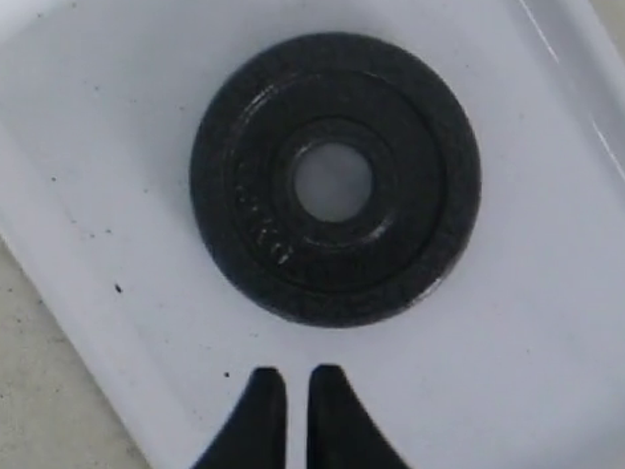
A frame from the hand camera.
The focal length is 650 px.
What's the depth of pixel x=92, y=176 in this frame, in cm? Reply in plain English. The estimated depth of pixel x=92, y=176 from the camera is 21.9 cm.
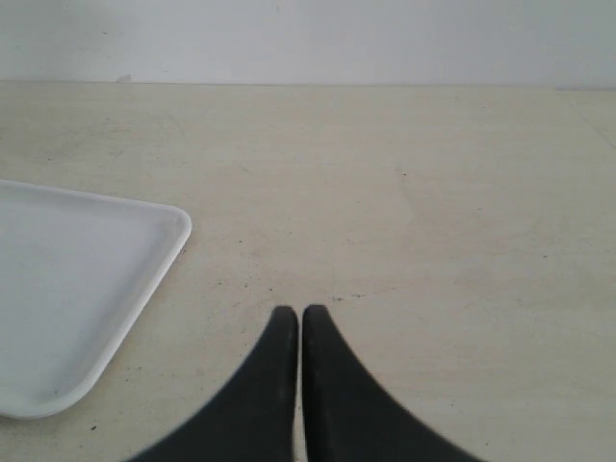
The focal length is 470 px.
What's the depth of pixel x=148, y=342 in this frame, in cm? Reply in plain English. The estimated depth of pixel x=148, y=342 from the camera is 31.4 cm.
